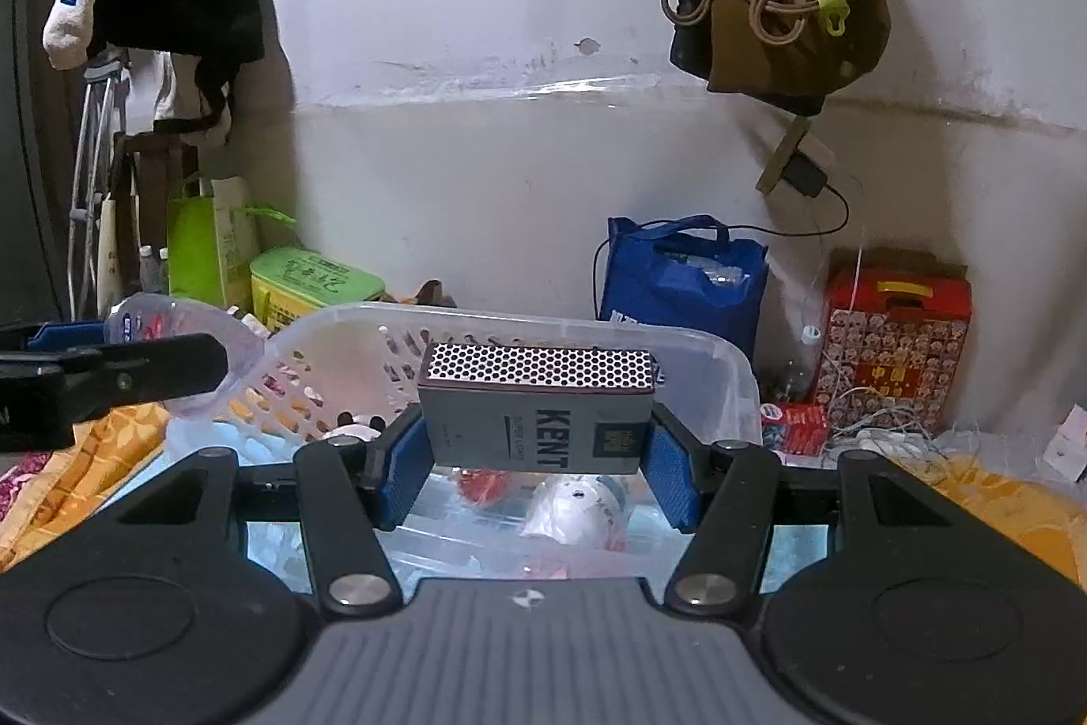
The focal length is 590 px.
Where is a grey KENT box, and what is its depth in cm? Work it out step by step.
Location: (535, 409)
Edge pixels: (419, 403), (651, 414)
Apparent span = sqrt((651 - 419)^2 + (414 - 403)^2) = 232 px
True span ≈ 5.1 cm
Depth = focal length * true span / apparent span = 590 * 5.1 / 232 = 13.0 cm
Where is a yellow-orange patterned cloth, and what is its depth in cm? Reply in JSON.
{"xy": [1019, 507], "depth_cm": 53.4}
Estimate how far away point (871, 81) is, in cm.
77.3
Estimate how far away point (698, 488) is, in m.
0.095
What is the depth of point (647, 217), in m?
0.972
